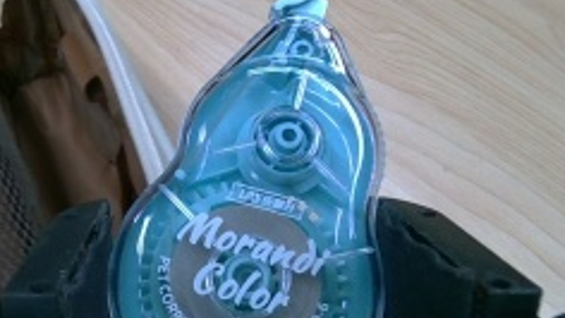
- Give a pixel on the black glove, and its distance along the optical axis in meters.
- no black glove visible
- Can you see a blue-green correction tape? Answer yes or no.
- yes
